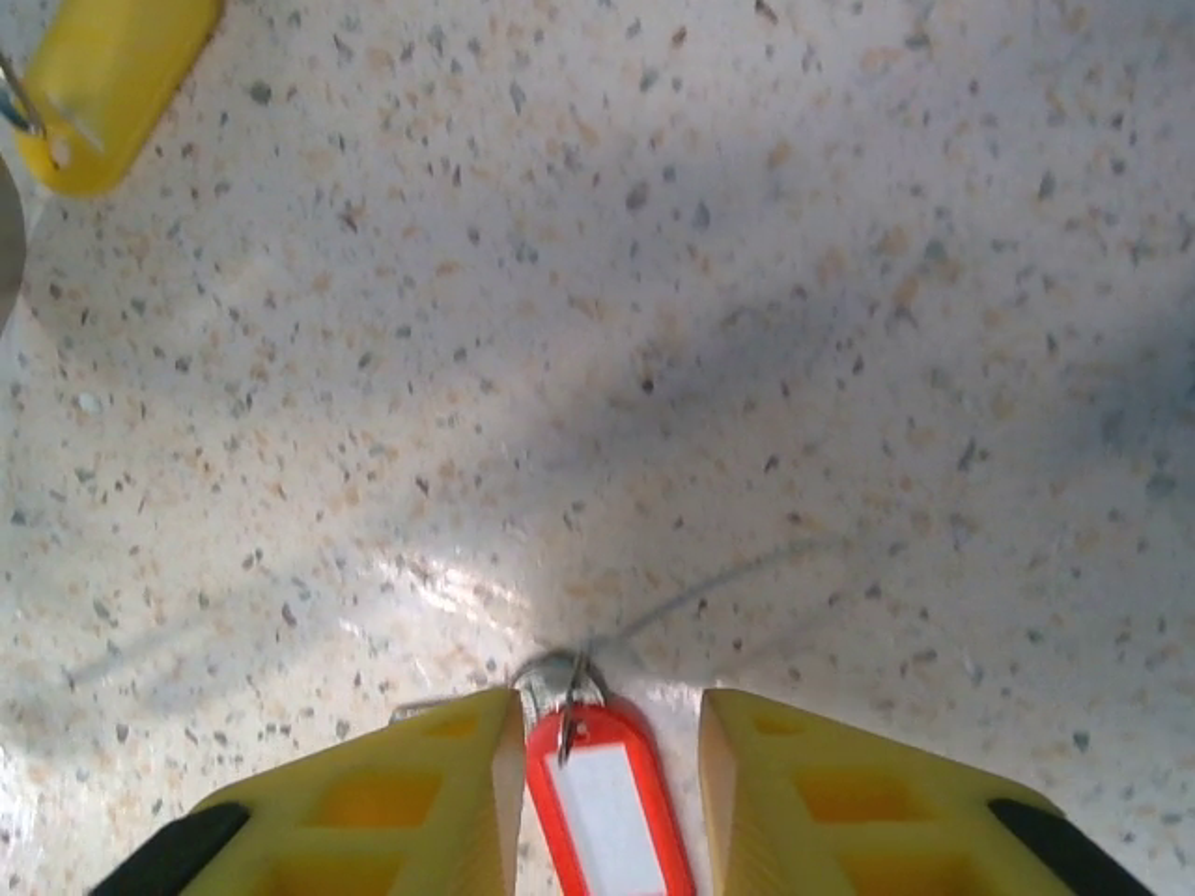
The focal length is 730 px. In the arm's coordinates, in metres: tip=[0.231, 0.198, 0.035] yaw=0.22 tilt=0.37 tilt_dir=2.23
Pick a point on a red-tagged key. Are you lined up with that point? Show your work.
Red-tagged key: at (605, 807)
Where the gripper would land: (636, 649)
Error right in the picture ≈ -0.004 m
Error up in the picture ≈ -0.029 m
Picture right, in the arm's axes = (cos(yaw), sin(yaw)) = (cos(0.22), sin(0.22)) = (0.976, 0.218)
Picture up, in the arm's axes = (-sin(yaw), cos(yaw)) = (-0.218, 0.976)
Move = error right * picture right + error up * picture up = -0.004 * (0.976, 0.218) + (-0.029) * (-0.218, 0.976) = (0.002, -0.029) m
Target = tip + move = (0.231, 0.198) + (0.002, -0.029) = (0.233, 0.169) m
Distance to move = sqrt(0.002^2 + (-0.029)^2) = 0.029 m
Lined up (within 0.02 m)? 0.029 >= 0.02, so no
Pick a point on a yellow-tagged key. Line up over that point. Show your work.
Yellow-tagged key: at (107, 71)
Where the gripper would land: (636, 649)
Error right in the picture ≈ -0.085 m
Error up in the picture ≈ 0.094 m
Picture right, in the arm's axes = (cos(yaw), sin(yaw)) = (cos(0.22), sin(0.22)) = (0.976, 0.218)
Picture up, in the arm's axes = (-sin(yaw), cos(yaw)) = (-0.218, 0.976)
Move = error right * picture right + error up * picture up = -0.085 * (0.976, 0.218) + 0.094 * (-0.218, 0.976) = (-0.103, 0.073) m
Target = tip + move = (0.231, 0.198) + (-0.103, 0.073) = (0.128, 0.271) m
Distance to move = sqrt((-0.103)^2 + 0.073^2) = 0.126 m
Lined up to begin with (within 0.02 m)? 0.126 >= 0.02, so no
